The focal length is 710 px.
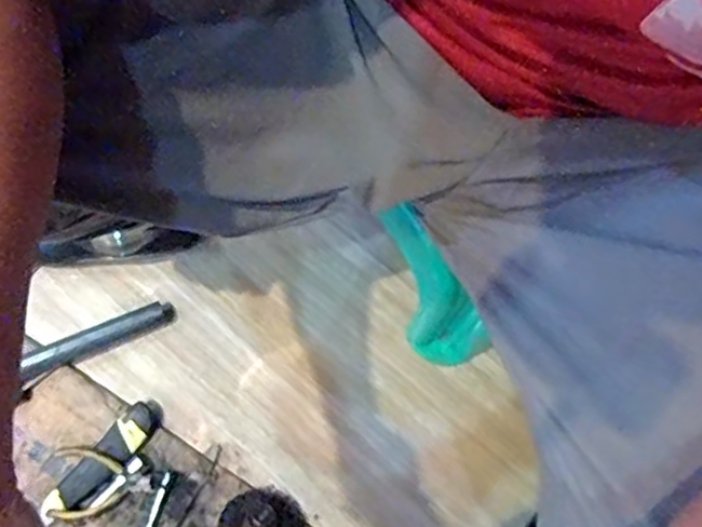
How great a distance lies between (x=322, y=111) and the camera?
47.4 centimetres

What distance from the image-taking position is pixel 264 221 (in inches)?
19.72

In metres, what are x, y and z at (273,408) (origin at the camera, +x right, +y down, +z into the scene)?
(-0.086, 0.160, 0.784)

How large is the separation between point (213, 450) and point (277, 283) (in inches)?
7.76

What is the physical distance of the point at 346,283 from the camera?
82.4cm

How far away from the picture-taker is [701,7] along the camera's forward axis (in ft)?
0.866

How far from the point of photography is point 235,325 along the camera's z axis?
80.5cm

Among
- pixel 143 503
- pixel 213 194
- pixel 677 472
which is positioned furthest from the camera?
pixel 143 503

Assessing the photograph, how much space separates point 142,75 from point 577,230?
0.276 metres

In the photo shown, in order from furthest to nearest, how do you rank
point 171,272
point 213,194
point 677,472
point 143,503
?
1. point 171,272
2. point 143,503
3. point 213,194
4. point 677,472

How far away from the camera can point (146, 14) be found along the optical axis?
386 millimetres

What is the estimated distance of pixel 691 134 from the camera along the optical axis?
427 mm

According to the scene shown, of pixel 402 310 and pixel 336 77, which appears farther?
pixel 402 310

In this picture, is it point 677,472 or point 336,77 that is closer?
point 677,472

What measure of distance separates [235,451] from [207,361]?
103 mm

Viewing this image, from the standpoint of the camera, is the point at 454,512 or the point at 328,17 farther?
the point at 454,512

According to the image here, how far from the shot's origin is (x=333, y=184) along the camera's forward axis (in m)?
0.491

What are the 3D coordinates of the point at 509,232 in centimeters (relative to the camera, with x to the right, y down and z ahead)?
(10.3, -2.0, 47.4)

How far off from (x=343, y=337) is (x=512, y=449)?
0.212 metres

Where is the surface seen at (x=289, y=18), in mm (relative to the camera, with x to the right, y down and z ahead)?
(-38, -153, 438)

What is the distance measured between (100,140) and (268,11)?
0.130m

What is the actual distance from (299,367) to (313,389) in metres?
0.028

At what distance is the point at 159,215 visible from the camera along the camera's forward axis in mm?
433
